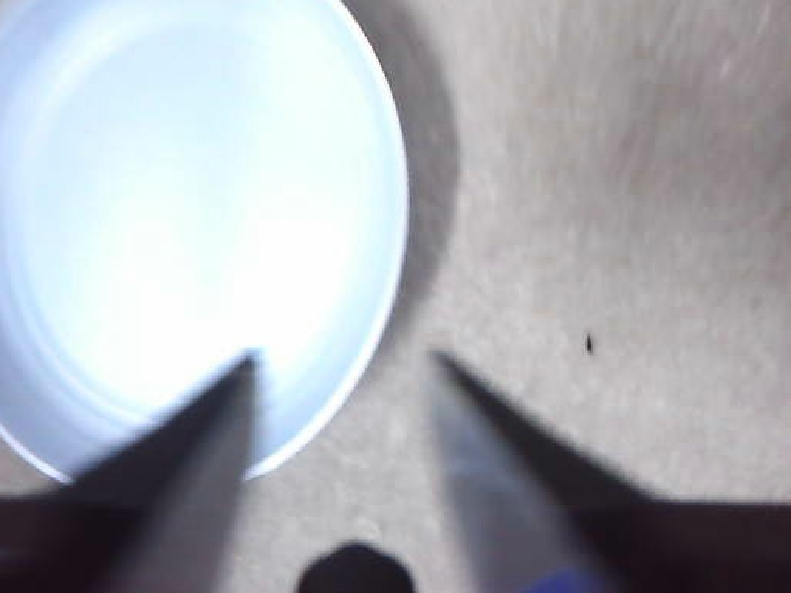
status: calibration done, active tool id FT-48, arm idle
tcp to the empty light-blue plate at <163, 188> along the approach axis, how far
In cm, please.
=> 14.9 cm.
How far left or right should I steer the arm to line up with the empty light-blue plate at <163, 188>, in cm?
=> 7.0 cm left.
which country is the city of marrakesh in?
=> marrakesh is in morocco.
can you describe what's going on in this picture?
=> a pale, bluish-white round dish sits on a greyish-beige surface, with bright light washing out its inside. two dark, blurry gripper fingers reach in from the bottom, and there's a tiny dark speck on the surface to the right.
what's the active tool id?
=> it's FT-48
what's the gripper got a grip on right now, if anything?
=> nothing, its fingers are apart
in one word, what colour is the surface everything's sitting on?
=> beige
